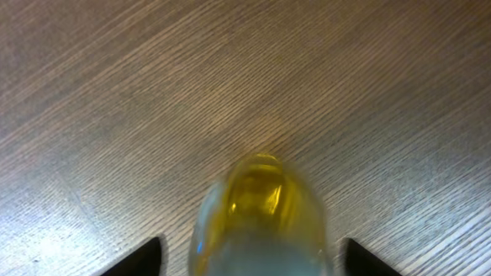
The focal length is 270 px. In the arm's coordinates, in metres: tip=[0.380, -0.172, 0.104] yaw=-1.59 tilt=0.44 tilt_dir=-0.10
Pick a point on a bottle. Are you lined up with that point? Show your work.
Bottle: pixel (258, 257)
Going straight down, the gripper lands at: (247, 198)
Error right in the picture: about 0.009 m
Error up in the picture: about -0.045 m
Picture right, in the arm's axes = (cos(yaw), sin(yaw)) = (cos(-1.59), sin(-1.59)) = (-0.019, -1.000)
Picture up, in the arm's axes = (-sin(yaw), cos(yaw)) = (1.000, -0.019)
Move = error right * picture right + error up * picture up = 0.009 * (-0.019, -1.000) + (-0.045) * (1.000, -0.019) = (-0.045, -0.008) m
Goal = tip + move = (0.380, -0.172) + (-0.045, -0.008) = (0.335, -0.180) m
Length of the move = sqrt((-0.045)^2 + (-0.008)^2) = 0.046 m
Lined up (within 0.02 m)? 0.046 >= 0.02, so no
